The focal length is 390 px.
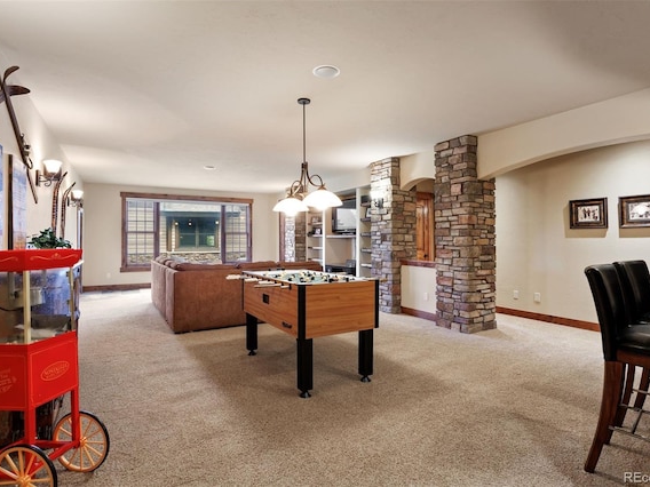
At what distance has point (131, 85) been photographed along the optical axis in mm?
3294

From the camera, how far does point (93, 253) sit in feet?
28.8

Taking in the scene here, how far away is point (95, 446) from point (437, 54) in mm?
3246

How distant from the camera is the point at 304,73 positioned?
3046 millimetres

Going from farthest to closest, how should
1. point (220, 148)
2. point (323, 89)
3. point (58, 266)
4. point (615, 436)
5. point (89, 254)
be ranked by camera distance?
point (89, 254), point (220, 148), point (323, 89), point (615, 436), point (58, 266)

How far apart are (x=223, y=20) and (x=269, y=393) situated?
8.29ft

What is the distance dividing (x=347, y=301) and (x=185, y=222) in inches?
320

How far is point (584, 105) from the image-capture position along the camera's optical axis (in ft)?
12.1

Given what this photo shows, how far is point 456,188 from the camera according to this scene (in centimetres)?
490

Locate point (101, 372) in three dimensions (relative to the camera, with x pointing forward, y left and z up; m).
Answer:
(3.39, 1.95, -1.12)

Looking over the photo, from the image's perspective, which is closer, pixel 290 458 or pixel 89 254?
pixel 290 458

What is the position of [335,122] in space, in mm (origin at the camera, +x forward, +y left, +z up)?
(4311, -124, 1352)

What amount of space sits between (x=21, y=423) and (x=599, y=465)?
3.02m

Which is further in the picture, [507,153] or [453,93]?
[507,153]

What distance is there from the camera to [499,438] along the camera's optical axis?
2199 millimetres

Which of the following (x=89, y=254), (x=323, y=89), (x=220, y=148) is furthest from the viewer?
(x=89, y=254)

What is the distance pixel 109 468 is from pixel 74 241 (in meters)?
6.01

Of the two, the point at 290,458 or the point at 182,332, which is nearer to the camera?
the point at 290,458

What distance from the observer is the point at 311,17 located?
2277 mm

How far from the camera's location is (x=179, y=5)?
7.11 ft

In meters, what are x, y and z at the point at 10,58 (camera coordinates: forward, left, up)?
(2.83, 2.27, 1.34)

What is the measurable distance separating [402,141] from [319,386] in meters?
3.37

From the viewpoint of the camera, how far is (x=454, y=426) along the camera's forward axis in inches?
92.0
